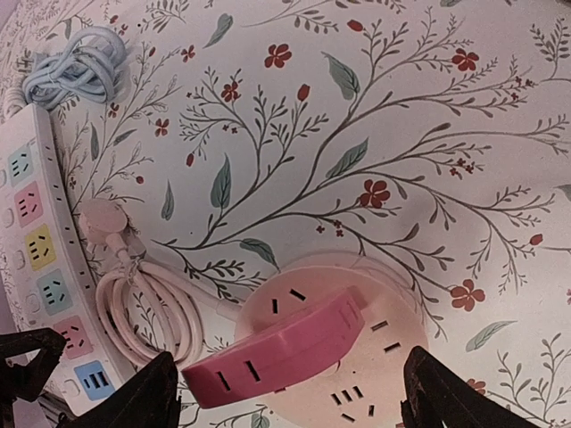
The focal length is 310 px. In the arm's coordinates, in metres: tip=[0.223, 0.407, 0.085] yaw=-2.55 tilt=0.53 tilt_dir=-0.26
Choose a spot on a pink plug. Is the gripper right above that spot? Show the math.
Pink plug: pixel (294, 349)
Where the gripper would land: (290, 369)
Error right in the image ≈ 0.006 m
Error up in the image ≈ 0.014 m
Image right, in the arm's axes = (cos(yaw), sin(yaw)) = (cos(-2.55), sin(-2.55)) = (-0.830, -0.558)
Image up, in the arm's axes = (-sin(yaw), cos(yaw)) = (0.558, -0.830)
Move = error right · image right + error up · image up = 0.006 · (-0.830, -0.558) + 0.014 · (0.558, -0.830) = (0.003, -0.015) m
Target = tip + move = (0.223, 0.407) + (0.003, -0.015) = (0.226, 0.392) m
Length of the move = √(0.003² + (-0.015)²) = 0.015 m
Lined up (within 0.02 m)? 0.015 < 0.02, so yes
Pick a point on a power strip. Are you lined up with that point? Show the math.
Power strip: pixel (52, 284)
Where the gripper would land: (290, 369)
Error right in the image ≈ -0.227 m
Error up in the image ≈ -0.009 m (measured parallel to the ground, though from here the point appears above the landing spot)
Image right, in the arm's axes = (cos(yaw), sin(yaw)) = (cos(-2.55), sin(-2.55)) = (-0.830, -0.558)
Image up, in the arm's axes = (-sin(yaw), cos(yaw)) = (0.558, -0.830)
Move = error right · image right + error up · image up = -0.227 · (-0.830, -0.558) + (-0.009) · (0.558, -0.830) = (0.183, 0.134) m
Target = tip + move = (0.223, 0.407) + (0.183, 0.134) = (0.406, 0.541) m
Length of the move = √(0.183² + 0.134²) = 0.227 m
Lined up (within 0.02 m)? 0.227 ≥ 0.02, so no
